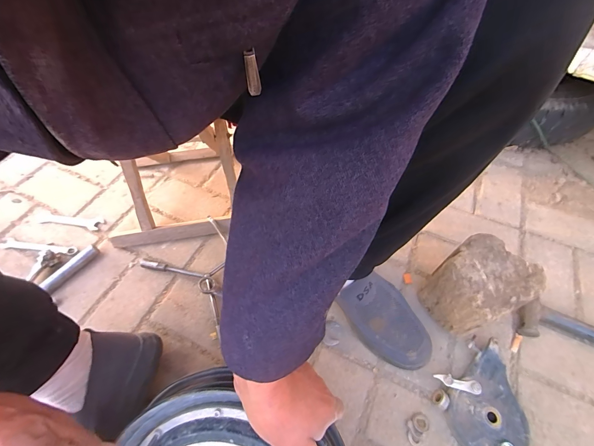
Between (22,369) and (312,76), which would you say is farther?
(22,369)

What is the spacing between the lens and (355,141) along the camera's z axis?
6.15 inches

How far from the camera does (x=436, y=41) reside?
0.13 meters

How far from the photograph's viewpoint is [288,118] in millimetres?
167

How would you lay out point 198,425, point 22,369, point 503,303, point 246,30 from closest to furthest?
1. point 246,30
2. point 198,425
3. point 22,369
4. point 503,303

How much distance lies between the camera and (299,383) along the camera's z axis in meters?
0.28

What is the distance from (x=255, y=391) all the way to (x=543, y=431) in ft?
1.54

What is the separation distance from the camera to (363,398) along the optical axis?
44.4cm

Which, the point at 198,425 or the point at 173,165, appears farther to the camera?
the point at 173,165

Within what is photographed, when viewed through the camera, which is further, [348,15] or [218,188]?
[218,188]

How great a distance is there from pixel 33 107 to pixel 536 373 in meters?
0.68

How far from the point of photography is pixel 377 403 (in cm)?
44.0

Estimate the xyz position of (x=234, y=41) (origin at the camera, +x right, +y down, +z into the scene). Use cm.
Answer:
(-2.6, -7.5, 12.0)

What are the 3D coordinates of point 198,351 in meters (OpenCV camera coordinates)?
(-0.166, 0.217, 0.485)

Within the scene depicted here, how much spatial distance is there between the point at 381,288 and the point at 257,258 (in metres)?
0.34

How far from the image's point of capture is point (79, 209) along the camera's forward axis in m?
0.67

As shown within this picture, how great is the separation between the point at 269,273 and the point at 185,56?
0.429 ft

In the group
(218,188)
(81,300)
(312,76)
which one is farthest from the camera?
(218,188)

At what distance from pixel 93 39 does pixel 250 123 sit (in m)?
0.09

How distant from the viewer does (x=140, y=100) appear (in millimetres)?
145

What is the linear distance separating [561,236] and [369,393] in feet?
1.82

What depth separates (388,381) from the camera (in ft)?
1.50

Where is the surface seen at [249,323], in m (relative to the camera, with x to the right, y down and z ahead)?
(-0.036, 0.076, 0.217)
